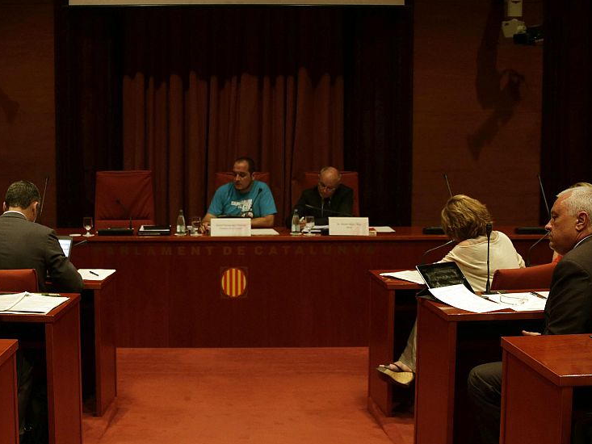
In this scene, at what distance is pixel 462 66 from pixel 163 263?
10.4ft

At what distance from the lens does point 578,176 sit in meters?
7.13

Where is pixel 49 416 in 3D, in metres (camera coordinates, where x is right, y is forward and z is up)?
(-0.91, 2.87, -0.72)

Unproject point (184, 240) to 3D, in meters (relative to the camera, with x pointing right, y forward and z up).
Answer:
(-0.70, 4.92, -0.11)

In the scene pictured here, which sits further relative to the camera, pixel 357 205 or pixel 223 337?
pixel 357 205

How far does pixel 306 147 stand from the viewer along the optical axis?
284 inches

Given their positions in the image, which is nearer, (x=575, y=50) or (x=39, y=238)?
(x=39, y=238)

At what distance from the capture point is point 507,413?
94.2 inches

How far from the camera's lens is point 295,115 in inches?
283

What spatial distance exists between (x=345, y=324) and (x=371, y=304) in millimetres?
1012

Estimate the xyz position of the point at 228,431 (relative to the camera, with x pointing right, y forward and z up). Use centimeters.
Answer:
(-31, 361, -95)

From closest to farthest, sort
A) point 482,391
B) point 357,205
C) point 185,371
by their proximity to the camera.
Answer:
point 482,391
point 185,371
point 357,205

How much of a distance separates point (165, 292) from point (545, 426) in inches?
125

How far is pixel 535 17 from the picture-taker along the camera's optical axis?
6593mm

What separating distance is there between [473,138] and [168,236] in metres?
2.94

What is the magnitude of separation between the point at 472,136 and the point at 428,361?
151 inches

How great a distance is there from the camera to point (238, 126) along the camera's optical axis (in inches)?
281

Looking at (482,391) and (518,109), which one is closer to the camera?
(482,391)

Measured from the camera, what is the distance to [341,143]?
7268 mm

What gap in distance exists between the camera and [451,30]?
6.59m

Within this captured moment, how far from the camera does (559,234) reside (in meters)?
2.85

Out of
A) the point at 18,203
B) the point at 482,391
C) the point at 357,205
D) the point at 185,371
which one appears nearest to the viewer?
the point at 482,391

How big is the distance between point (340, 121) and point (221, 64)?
1.19 m
